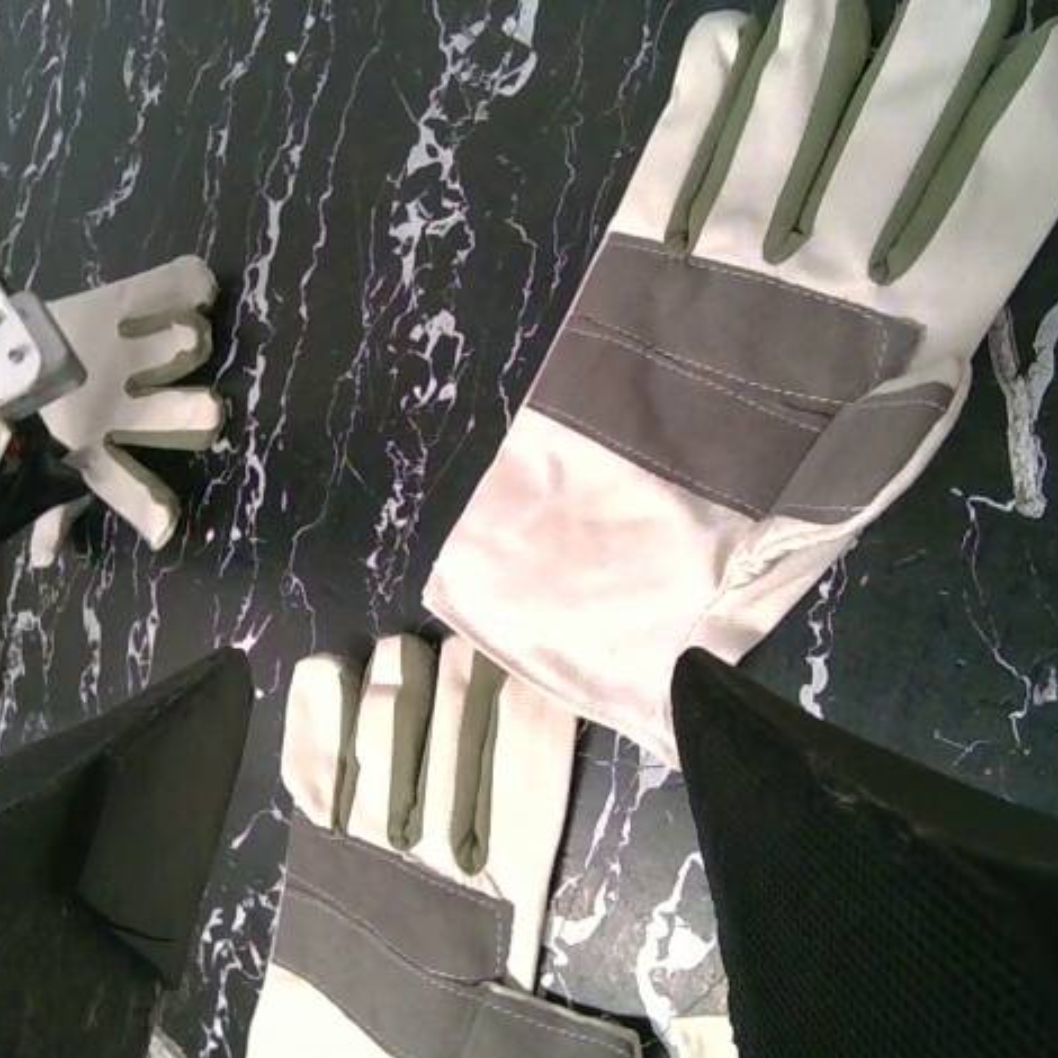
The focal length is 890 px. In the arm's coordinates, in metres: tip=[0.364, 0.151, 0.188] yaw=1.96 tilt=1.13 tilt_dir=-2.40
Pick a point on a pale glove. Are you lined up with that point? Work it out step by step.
Pale glove: at (138, 332)
Going straight down, the gripper lands at: (784, 674)
Error right in the image ≈ -0.306 m
Error up in the image ≈ 0.175 m
Image right, in the arm's axes = (cos(yaw), sin(yaw)) = (cos(1.96), sin(1.96)) = (-0.379, 0.925)
Image up, in the arm's axes = (-sin(yaw), cos(yaw)) = (-0.925, -0.379)
Move = error right · image right + error up · image up = -0.306 · (-0.379, 0.925) + 0.175 · (-0.925, -0.379) = (-0.046, -0.349) m
New position = tip + move = (0.364, 0.151) + (-0.046, -0.349) = (0.318, -0.198) m
Distance to move = √((-0.046)² + (-0.349)²) = 0.352 m
Lined up (within 0.02 m)? 0.352 ≥ 0.02, so no
